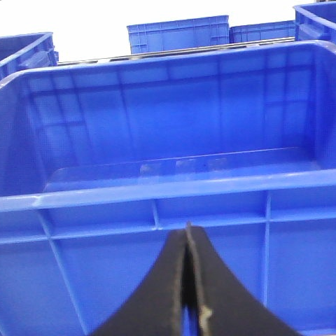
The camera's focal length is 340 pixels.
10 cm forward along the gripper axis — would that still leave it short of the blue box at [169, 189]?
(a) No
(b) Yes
a
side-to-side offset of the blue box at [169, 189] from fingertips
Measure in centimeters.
0.8 cm to the left
